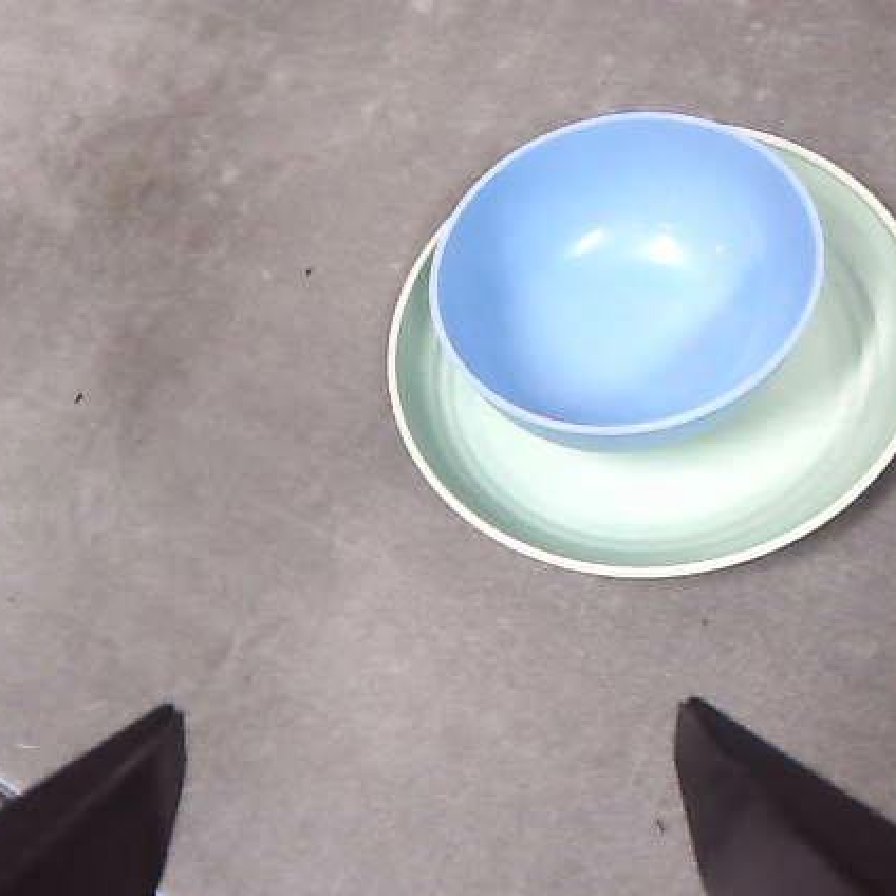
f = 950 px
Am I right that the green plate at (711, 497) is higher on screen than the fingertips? Yep.
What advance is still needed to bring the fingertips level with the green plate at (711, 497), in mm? The green plate at (711, 497): 229 millimeters.
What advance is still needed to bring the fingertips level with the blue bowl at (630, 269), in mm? The blue bowl at (630, 269): 312 millimeters.
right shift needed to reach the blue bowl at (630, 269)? yep
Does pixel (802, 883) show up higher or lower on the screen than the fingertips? Pixel (802, 883) is lower in the picture.
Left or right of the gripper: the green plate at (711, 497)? Right for the green plate at (711, 497).
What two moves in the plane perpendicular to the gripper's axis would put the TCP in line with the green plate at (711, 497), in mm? Move the gripper 105 millimeters to the right and 55 millimeters down.
